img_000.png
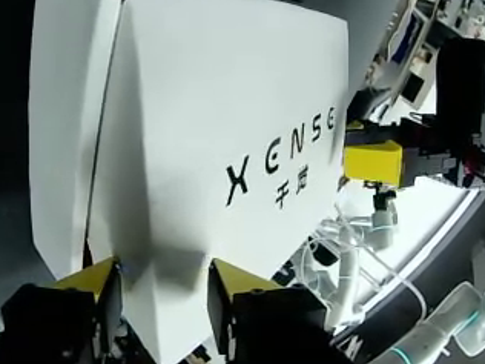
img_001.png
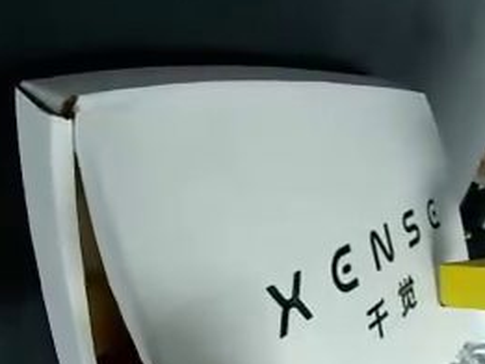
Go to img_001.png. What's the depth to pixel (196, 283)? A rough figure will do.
4 in
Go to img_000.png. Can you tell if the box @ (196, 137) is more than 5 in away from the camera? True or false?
false
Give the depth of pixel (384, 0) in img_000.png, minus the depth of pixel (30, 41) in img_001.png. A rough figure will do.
13 in
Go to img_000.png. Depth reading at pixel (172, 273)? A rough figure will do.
4 in
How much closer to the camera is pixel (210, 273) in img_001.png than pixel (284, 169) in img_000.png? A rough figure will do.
3 in
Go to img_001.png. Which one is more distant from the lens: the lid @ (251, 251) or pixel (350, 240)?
pixel (350, 240)
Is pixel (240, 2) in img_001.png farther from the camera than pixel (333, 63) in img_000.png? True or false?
false
